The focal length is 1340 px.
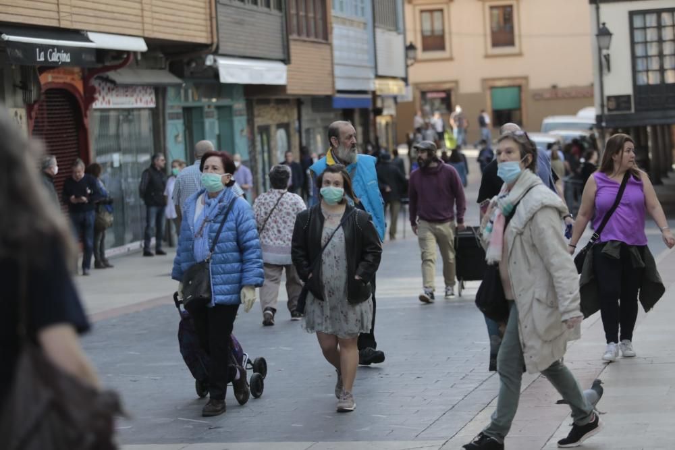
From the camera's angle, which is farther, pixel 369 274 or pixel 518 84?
pixel 518 84

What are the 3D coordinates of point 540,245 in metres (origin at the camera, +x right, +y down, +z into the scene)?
(1.04, 0.11, 6.91)

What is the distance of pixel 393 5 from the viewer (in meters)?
47.0

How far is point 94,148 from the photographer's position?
23531 mm

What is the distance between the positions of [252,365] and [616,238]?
9.41 ft

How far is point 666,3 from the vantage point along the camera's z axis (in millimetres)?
31750

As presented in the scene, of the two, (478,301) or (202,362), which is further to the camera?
(202,362)

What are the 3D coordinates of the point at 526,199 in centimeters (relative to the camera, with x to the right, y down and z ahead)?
(99, -13, 701)

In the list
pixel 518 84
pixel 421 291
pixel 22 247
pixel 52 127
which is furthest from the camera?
pixel 518 84

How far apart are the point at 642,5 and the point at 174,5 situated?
13023mm

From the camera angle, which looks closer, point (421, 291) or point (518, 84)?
point (421, 291)

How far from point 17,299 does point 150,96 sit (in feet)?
75.5

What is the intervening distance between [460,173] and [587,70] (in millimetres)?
30606

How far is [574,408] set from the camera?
7.27m

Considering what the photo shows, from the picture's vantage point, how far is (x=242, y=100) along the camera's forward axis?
32062mm

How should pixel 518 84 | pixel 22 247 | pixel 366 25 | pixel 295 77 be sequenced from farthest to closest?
1. pixel 518 84
2. pixel 366 25
3. pixel 295 77
4. pixel 22 247

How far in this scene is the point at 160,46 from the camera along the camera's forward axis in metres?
25.7

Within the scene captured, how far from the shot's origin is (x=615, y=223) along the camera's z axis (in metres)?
10.0

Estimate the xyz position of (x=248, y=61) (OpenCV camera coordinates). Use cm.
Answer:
(-192, -353, 2900)

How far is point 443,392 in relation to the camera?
9.33m

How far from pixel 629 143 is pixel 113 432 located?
23.5 ft

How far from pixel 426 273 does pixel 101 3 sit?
8228 millimetres

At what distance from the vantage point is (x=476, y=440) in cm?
714
